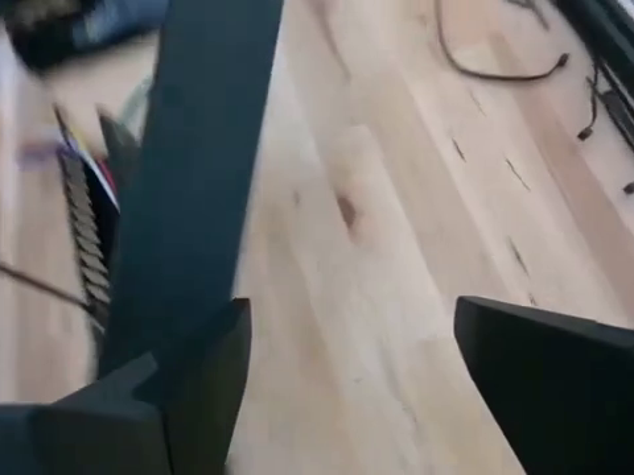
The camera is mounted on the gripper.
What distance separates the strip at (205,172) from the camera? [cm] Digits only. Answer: 10.7
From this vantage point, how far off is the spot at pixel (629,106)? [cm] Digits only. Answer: 30.6
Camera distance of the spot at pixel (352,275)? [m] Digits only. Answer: 0.315
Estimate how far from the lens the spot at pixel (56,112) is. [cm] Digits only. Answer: 44.3
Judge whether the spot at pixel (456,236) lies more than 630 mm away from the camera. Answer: Nope.
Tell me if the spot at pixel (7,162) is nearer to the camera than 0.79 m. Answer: Yep.
